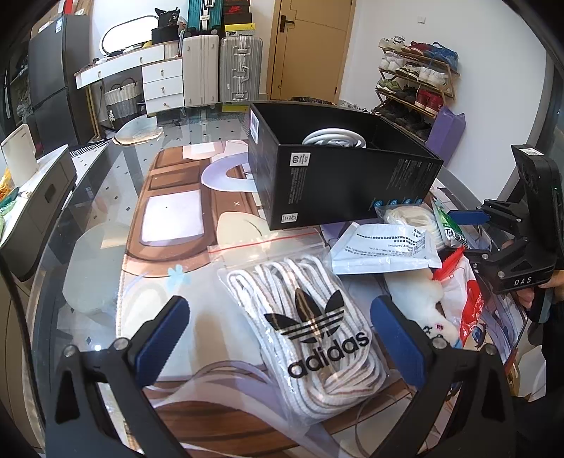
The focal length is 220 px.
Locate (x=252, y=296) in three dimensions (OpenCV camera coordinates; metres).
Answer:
(-0.015, 0.033, 0.112)

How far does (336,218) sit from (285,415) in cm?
15.7

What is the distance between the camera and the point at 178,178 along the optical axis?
0.215 metres

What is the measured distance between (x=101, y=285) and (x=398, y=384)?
0.221 m

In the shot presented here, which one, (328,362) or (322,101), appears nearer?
(328,362)

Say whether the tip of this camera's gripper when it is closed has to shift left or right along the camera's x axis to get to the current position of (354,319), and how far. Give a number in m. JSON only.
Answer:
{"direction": "right", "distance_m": 0.040}

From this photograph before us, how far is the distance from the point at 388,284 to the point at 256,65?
6.283 ft

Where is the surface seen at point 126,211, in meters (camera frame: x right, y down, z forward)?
(-0.155, -0.023, 0.177)

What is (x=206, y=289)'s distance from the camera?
0.135 m

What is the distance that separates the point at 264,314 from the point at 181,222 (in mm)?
115

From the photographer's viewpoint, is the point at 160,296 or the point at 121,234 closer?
the point at 160,296

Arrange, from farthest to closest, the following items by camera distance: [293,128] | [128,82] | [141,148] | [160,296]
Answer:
[128,82] → [141,148] → [293,128] → [160,296]

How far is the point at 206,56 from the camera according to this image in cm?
120.1

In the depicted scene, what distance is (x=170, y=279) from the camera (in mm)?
135

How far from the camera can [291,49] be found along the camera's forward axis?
5.541 ft

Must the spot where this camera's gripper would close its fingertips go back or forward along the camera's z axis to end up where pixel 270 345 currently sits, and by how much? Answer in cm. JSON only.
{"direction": "back", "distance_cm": 3.7}

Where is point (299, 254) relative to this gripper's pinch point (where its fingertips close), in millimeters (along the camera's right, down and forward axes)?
(14, -19, 32)

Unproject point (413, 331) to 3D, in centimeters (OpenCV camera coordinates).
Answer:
(5.4, 3.9, 6.9)

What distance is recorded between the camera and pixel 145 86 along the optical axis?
3.939 feet

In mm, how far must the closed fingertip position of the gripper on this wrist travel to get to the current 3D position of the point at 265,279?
18

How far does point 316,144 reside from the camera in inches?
5.04

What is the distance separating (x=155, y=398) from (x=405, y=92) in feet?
6.555

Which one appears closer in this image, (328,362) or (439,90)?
(328,362)

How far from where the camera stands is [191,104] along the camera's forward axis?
1.484 m

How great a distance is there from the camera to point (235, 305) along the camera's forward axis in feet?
0.426

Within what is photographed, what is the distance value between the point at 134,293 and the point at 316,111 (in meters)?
0.249

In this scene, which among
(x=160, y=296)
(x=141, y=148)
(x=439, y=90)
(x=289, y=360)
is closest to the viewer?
(x=289, y=360)
